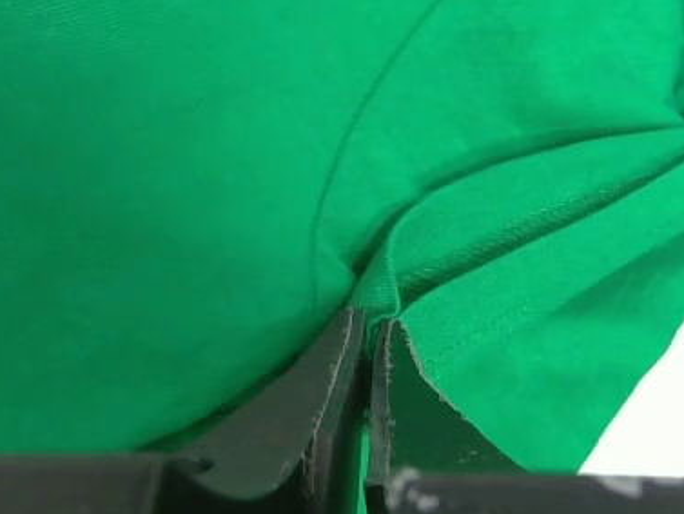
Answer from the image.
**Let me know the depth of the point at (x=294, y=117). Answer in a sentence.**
The camera sees the point at (x=294, y=117) at a depth of 15.5 centimetres.

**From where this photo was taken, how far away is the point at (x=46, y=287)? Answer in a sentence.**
The camera is separated from the point at (x=46, y=287) by 13.1 centimetres.

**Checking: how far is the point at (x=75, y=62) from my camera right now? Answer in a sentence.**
The z-distance from the camera to the point at (x=75, y=62) is 12.9 centimetres.

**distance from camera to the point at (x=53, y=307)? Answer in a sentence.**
Looking through the camera, the point at (x=53, y=307) is about 13.1 centimetres away.

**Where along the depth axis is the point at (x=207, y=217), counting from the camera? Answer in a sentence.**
From the viewpoint of this photo, the point at (x=207, y=217) is 14.5 centimetres away.

